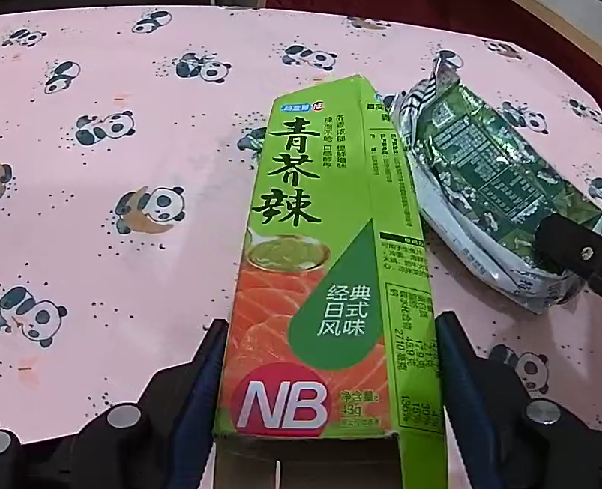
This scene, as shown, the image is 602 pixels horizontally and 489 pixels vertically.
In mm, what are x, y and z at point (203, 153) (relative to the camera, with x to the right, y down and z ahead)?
(-52, -47, 235)

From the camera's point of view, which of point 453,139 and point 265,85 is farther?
point 265,85

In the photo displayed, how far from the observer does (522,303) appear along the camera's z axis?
7.65 inches

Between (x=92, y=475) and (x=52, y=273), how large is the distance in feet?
0.488

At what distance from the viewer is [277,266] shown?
124 mm

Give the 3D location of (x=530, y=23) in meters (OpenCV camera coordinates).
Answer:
(0.227, -0.217, 0.378)

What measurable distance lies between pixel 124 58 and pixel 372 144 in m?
0.200

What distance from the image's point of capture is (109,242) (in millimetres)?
200

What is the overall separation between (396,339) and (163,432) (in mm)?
57

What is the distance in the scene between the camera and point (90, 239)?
0.653 ft

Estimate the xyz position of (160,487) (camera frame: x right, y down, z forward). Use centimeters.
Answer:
(-2.3, 4.0, 6.6)

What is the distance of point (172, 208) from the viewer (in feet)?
0.704

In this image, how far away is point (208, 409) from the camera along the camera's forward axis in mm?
92

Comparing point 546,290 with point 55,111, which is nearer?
point 546,290

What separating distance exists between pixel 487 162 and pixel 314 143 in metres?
0.101

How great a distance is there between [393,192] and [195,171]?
120 millimetres

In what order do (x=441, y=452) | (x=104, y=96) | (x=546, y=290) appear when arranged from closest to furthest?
1. (x=441, y=452)
2. (x=546, y=290)
3. (x=104, y=96)

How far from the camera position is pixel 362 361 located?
101 mm

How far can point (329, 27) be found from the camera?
12.36 inches

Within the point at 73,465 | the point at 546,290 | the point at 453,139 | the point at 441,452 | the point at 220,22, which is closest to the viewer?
the point at 73,465

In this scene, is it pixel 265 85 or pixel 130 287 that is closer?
pixel 130 287

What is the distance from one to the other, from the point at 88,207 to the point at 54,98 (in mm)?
94

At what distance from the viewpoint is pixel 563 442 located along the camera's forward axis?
2.54 inches
